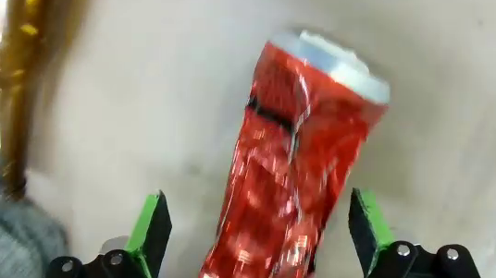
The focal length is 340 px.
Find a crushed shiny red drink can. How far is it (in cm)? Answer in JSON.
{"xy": [291, 172], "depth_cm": 11.9}
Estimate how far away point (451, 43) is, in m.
0.14
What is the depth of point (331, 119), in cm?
11.0
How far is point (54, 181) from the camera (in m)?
0.18
